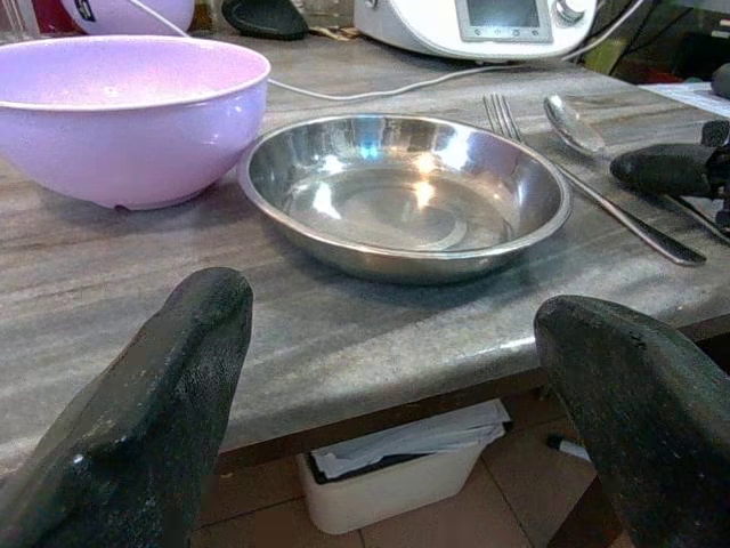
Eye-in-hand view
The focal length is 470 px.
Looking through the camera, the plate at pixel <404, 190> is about 25.9 cm away.
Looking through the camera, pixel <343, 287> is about 19.2 cm away.
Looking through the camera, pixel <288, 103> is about 39.1 cm away.
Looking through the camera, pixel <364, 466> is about 64.9 cm away.
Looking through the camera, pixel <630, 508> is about 7.2 cm away.
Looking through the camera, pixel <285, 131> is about 24.6 cm away.
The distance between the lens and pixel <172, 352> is 6.7 cm.
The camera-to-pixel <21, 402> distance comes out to 13.8 cm.
